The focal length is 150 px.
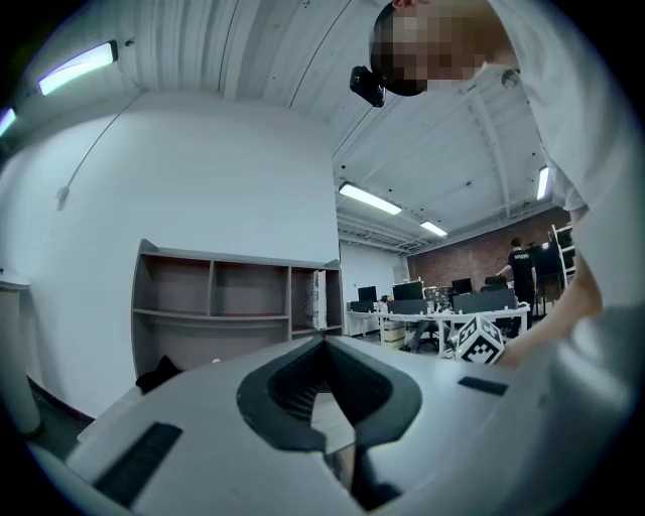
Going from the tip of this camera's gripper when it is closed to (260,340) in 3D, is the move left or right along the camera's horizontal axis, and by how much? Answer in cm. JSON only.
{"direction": "left", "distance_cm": 28.4}

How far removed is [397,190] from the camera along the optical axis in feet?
8.266

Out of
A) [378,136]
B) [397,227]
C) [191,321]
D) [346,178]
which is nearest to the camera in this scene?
[191,321]

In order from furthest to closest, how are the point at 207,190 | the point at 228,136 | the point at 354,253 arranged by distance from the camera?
1. the point at 354,253
2. the point at 228,136
3. the point at 207,190

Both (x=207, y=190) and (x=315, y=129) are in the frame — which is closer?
(x=207, y=190)

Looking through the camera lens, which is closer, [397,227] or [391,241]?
[397,227]

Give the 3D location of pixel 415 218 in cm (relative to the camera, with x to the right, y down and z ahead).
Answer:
(231.2, -100.1, 329.8)

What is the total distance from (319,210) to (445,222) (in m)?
4.407

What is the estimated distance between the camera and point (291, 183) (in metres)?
0.906

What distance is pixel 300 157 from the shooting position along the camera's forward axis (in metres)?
1.003

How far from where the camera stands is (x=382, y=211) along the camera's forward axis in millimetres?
3121

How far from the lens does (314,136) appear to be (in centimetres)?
115.9

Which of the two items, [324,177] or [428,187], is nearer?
[324,177]

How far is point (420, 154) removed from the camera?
169.4 cm

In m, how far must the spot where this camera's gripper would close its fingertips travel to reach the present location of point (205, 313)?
0.632

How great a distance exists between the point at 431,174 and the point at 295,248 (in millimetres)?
2710

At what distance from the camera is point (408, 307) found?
243.7cm

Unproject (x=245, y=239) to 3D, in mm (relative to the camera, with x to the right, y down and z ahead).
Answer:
(-371, -97, 697)

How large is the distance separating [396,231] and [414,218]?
0.770 metres

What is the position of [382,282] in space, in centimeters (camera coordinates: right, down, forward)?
(202.1, 78.2, 476.8)

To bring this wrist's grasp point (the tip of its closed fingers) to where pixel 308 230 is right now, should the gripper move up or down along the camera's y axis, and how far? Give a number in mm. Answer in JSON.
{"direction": "up", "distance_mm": 223}

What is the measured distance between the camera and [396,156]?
1.756m

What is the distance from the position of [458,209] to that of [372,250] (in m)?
2.782

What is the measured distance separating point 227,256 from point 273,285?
0.259m

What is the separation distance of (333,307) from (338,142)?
6.405 ft

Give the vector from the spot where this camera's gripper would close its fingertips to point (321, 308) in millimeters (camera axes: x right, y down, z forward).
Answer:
(-4, 157, 512)

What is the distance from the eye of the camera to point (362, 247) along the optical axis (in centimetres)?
477.8
